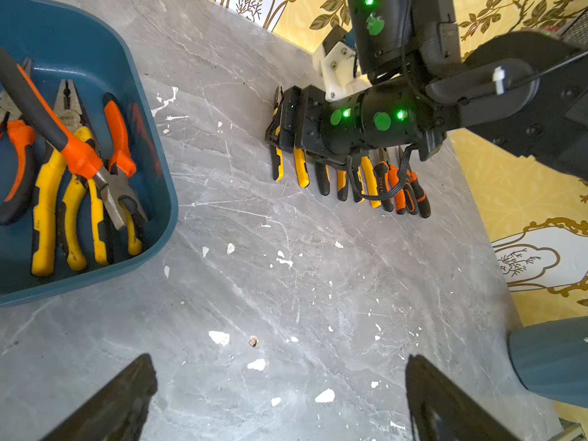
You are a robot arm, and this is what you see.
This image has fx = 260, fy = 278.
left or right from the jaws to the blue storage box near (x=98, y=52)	Left.
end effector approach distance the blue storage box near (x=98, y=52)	0.251 m.
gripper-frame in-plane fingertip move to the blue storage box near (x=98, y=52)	Left by 0.186 m, up by 0.116 m.
